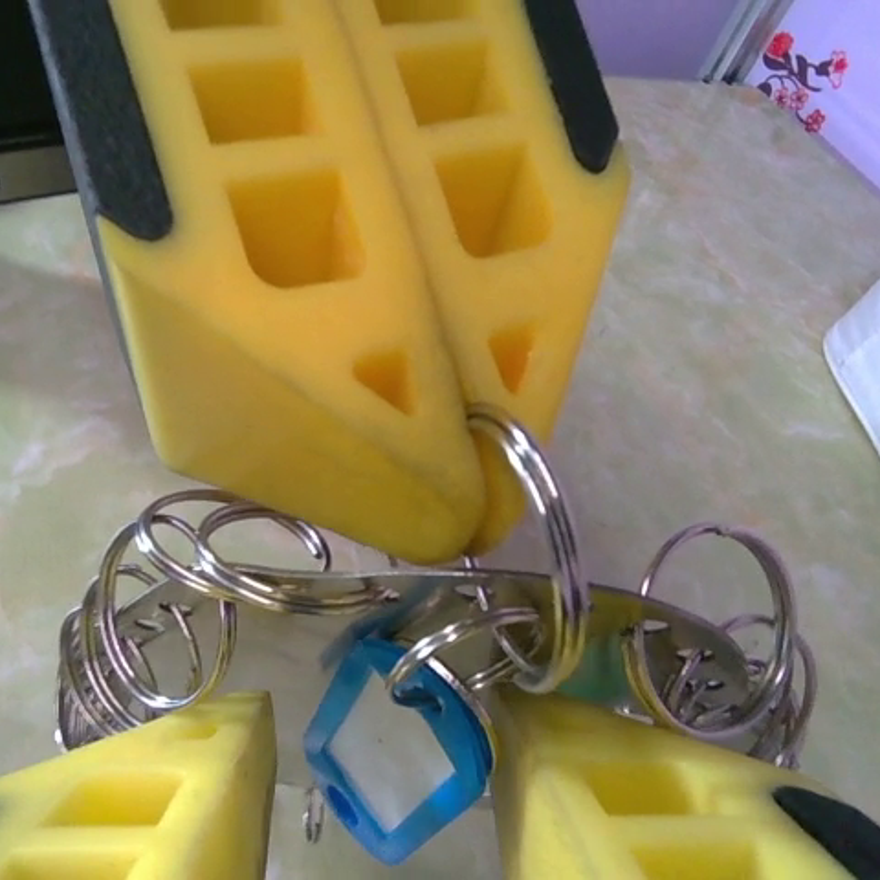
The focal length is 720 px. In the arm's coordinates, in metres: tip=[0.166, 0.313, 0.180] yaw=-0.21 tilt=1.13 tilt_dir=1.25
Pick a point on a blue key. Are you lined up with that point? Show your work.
Blue key: at (396, 770)
Where the gripper would land if it went straight down: (381, 721)
Gap right in the image ~ 0.001 m
Gap up in the image ~ -0.007 m
Image right, in the arm's axes = (cos(yaw), sin(yaw)) = (cos(-0.21), sin(-0.21)) = (0.978, -0.208)
Image up, in the arm's axes = (-sin(yaw), cos(yaw)) = (0.208, 0.978)
Move = gap right * image right + gap up * image up = 0.001 * (0.978, -0.208) + (-0.007) * (0.208, 0.978) = (0.000, -0.007) m
Goal = tip + move = (0.166, 0.313) + (0.000, -0.007) = (0.166, 0.306) m
Length of the move = sqrt(0.000**2 + (-0.007)**2) = 0.007 m
Lined up (within 0.02 m)? 0.007 < 0.02, so yes
